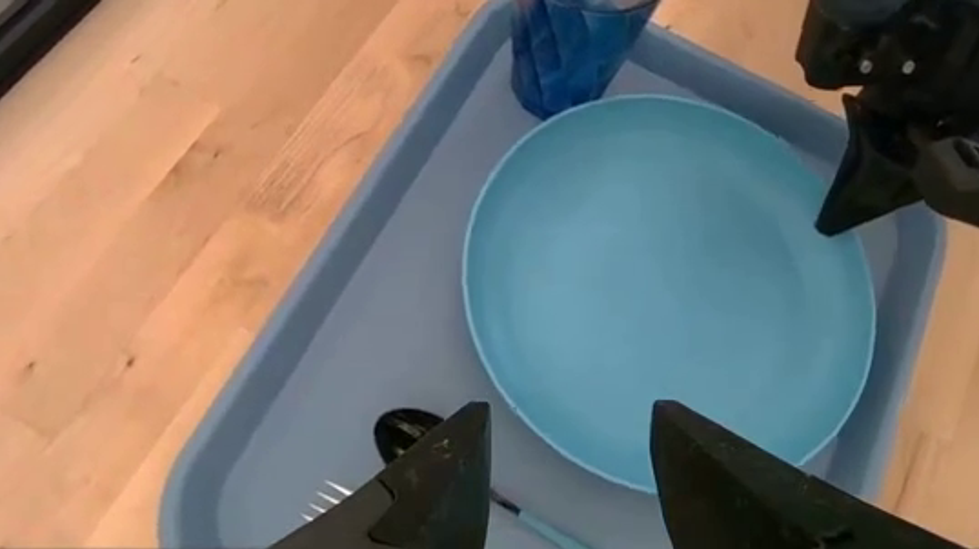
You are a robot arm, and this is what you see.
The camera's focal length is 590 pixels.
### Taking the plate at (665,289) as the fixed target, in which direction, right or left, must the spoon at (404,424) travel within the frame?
Right.

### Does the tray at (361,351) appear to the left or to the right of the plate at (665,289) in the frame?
Left.

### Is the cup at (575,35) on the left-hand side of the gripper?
No.

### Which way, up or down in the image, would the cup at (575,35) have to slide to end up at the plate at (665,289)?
Down.

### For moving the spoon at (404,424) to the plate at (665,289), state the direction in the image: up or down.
Up.

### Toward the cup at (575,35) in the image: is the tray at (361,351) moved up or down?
Up.

